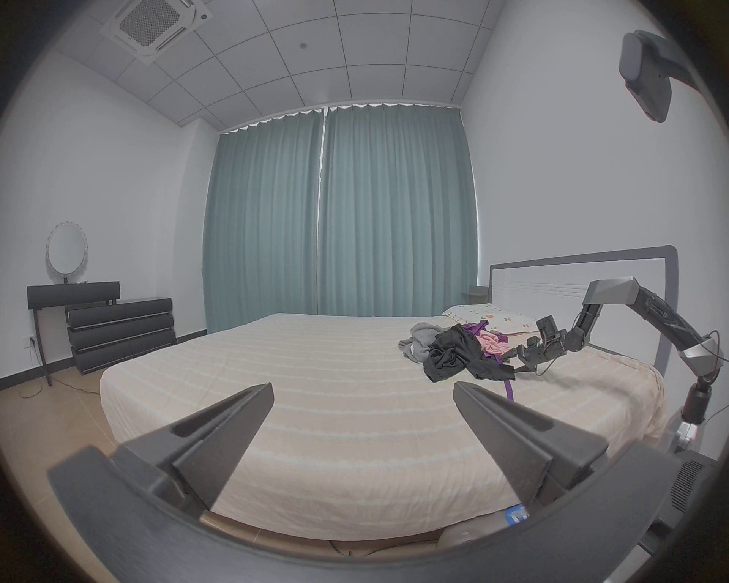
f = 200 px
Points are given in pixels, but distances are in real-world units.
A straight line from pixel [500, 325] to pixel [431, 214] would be 1.35 m long.
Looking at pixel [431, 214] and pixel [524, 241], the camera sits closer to pixel [524, 241].
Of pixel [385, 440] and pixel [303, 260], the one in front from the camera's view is pixel [385, 440].
